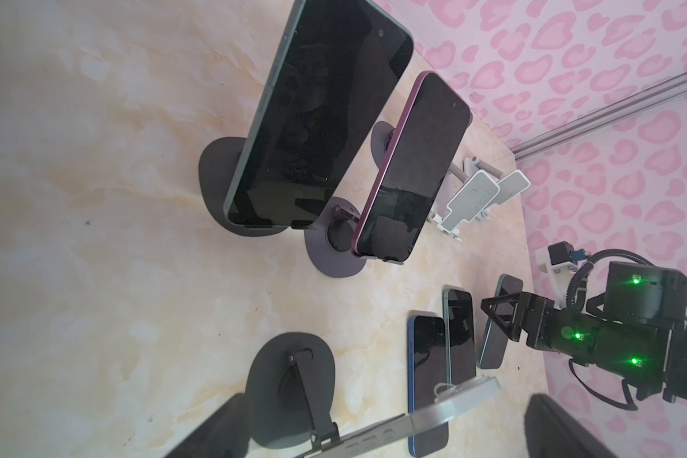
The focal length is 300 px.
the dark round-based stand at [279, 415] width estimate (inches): 3.1
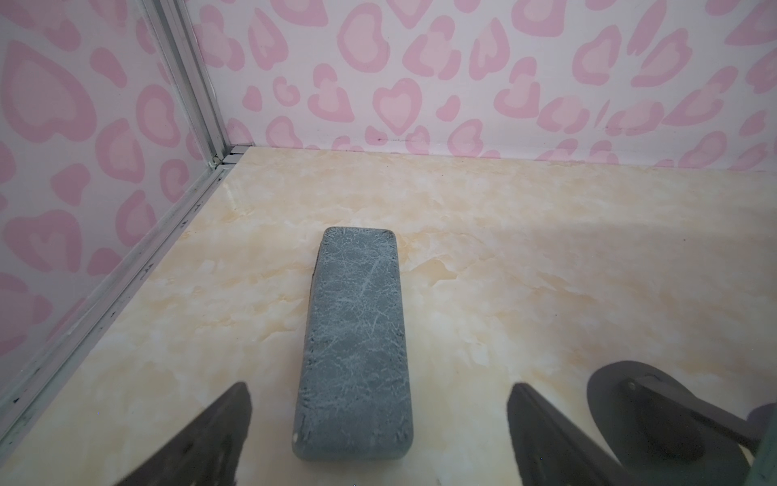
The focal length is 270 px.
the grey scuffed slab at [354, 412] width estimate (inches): 2.5
